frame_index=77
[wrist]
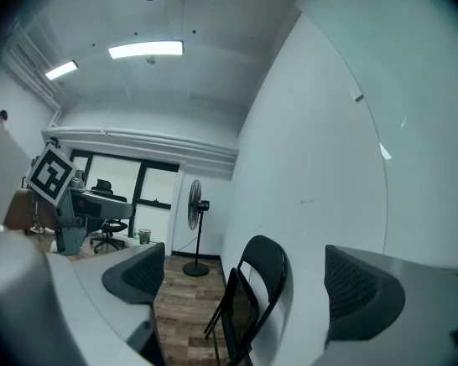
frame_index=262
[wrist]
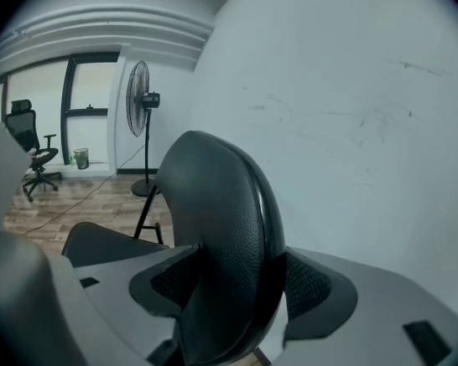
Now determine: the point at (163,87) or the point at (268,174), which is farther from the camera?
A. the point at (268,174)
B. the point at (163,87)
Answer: B. the point at (163,87)
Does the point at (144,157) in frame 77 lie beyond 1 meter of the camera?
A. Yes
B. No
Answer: A. Yes
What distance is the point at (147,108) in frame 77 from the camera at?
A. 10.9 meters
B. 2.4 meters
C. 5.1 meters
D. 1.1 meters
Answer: B. 2.4 meters
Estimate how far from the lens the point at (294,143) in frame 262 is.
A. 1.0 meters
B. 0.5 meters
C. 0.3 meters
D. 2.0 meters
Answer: C. 0.3 meters
